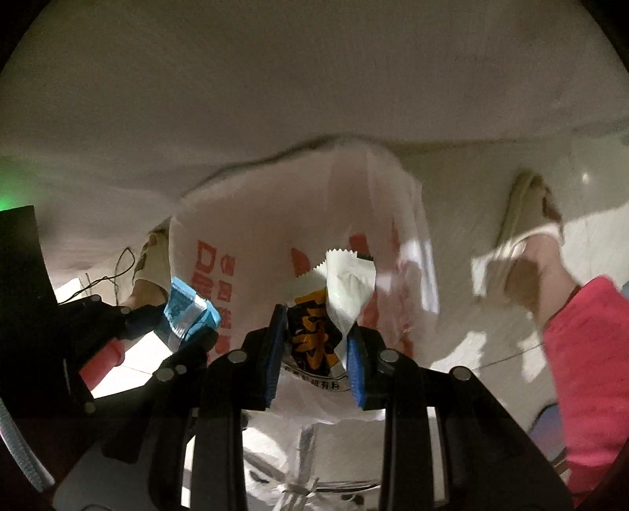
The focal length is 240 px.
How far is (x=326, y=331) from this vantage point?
10.7 centimetres

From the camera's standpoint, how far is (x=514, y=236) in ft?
0.94

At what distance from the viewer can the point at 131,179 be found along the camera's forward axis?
11.4cm

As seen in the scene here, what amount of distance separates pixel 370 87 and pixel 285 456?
615mm

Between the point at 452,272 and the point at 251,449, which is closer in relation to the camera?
the point at 452,272

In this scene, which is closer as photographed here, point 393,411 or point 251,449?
point 393,411

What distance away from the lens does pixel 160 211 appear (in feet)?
0.68

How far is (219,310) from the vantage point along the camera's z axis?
25.6cm

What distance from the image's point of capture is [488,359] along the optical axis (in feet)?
1.06

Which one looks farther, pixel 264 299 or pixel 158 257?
pixel 158 257

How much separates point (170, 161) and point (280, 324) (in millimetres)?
109

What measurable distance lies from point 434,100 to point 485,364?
17.37 inches

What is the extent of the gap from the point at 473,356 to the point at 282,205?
1.310 feet

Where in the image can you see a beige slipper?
(527, 220)

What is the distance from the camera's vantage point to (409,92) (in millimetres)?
85

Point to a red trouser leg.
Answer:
[590, 354]

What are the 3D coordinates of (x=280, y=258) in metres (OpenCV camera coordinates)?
(-0.053, 0.009, 0.376)

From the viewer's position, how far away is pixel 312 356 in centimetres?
10.5

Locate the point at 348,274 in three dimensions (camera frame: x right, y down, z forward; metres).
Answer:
(0.015, 0.010, 0.108)
